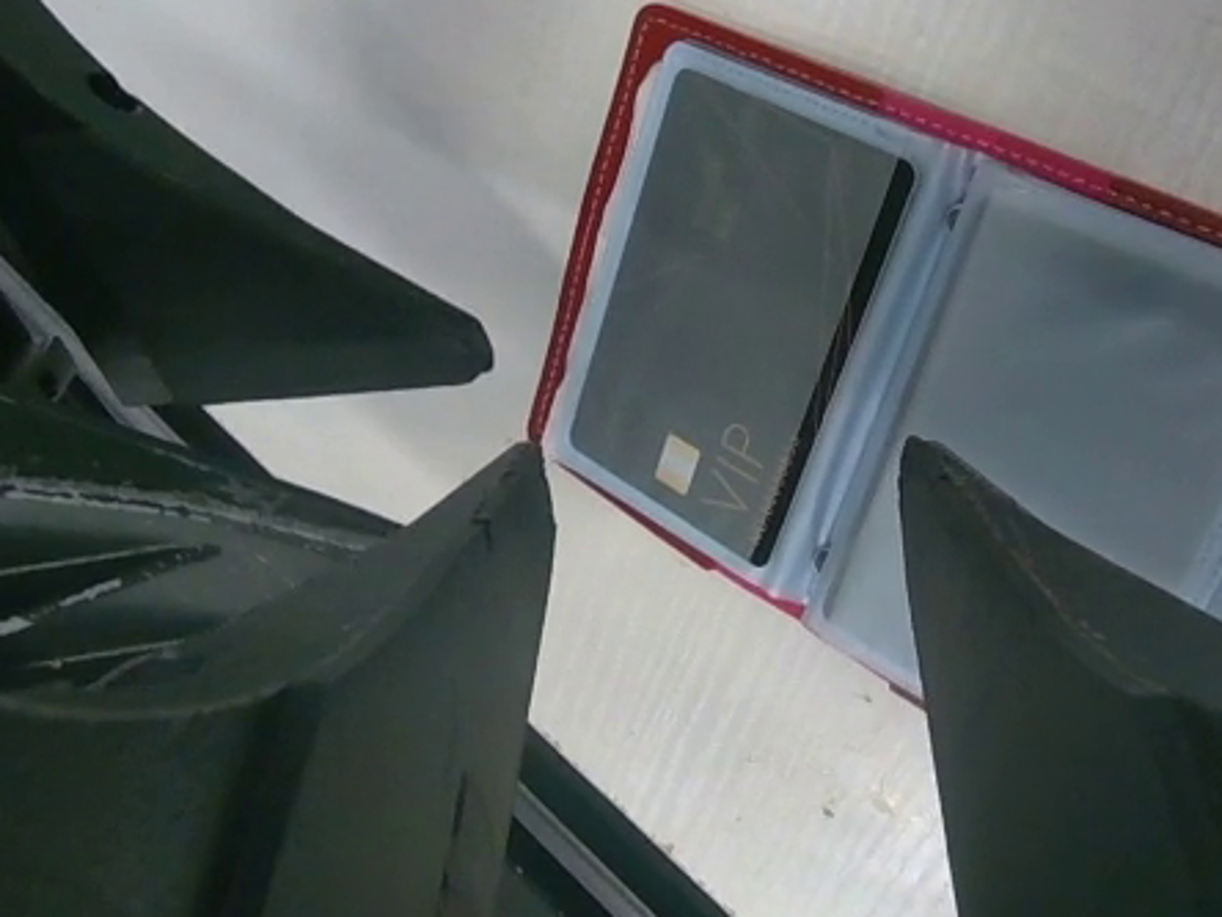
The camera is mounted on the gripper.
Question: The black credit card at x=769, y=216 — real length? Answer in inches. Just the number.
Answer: 3.3

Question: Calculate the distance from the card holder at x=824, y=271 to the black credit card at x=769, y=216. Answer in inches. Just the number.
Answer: 0.6

